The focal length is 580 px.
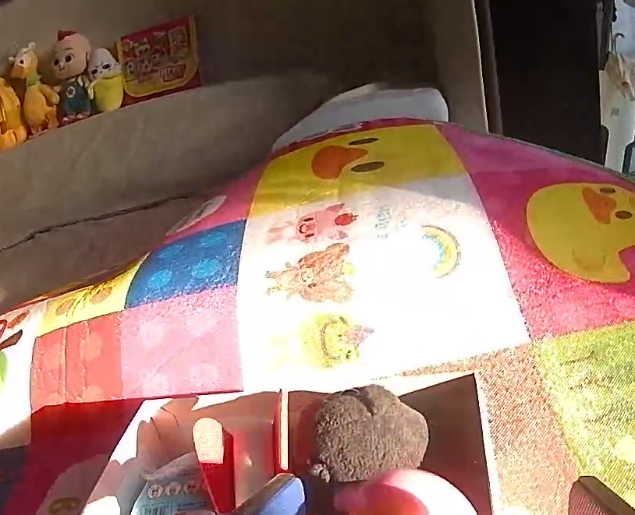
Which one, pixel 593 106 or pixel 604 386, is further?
pixel 593 106

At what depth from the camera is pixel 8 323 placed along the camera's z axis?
1.692 ft

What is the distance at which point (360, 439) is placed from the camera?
0.808ft

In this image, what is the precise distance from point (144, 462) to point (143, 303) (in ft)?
0.567

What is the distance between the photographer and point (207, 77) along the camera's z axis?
1594 mm

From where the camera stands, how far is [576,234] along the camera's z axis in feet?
1.382

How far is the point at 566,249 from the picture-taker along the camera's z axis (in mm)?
411

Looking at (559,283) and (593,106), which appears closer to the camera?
(559,283)

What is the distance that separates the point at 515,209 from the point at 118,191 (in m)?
1.288

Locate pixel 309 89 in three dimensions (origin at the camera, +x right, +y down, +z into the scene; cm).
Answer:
(-3.1, -41.1, 139.0)

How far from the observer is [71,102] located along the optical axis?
5.397ft

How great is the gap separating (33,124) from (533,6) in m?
1.471

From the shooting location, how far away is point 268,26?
1.523 metres

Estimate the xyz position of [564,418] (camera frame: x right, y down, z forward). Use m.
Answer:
(0.145, 0.094, 0.312)

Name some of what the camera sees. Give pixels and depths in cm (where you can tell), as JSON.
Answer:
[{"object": "box", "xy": [488, 436]}, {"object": "plush toy", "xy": [372, 431], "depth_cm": 24.8}]

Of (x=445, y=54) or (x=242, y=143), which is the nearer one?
(x=445, y=54)

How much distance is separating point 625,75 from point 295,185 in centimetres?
126.8

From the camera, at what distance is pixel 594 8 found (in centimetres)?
113.4
